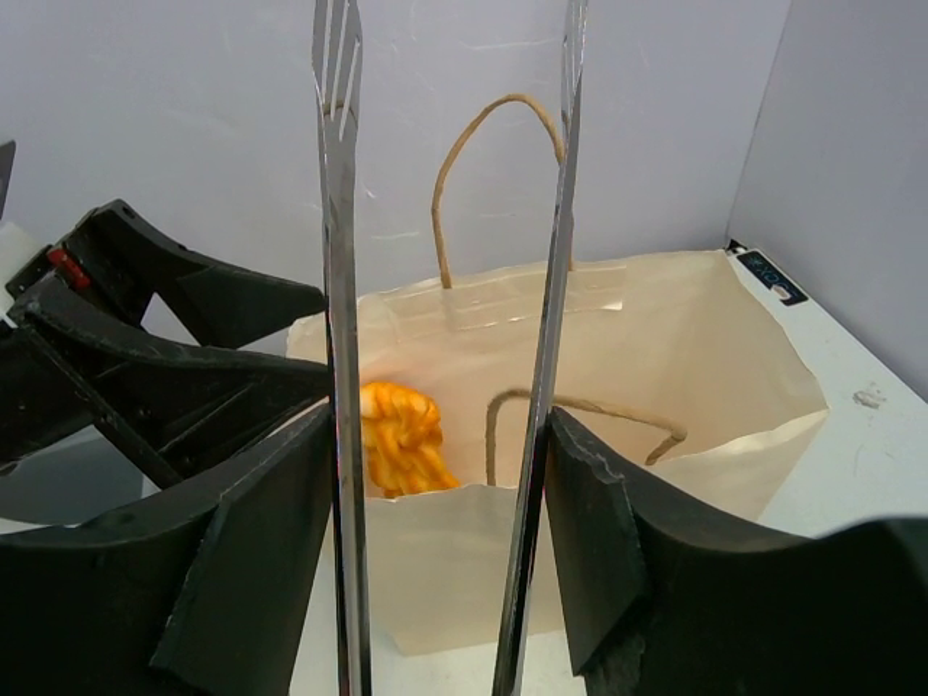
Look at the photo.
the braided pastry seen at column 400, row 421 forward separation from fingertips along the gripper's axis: 4.5in
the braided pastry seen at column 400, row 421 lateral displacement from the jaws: Left 1.4in
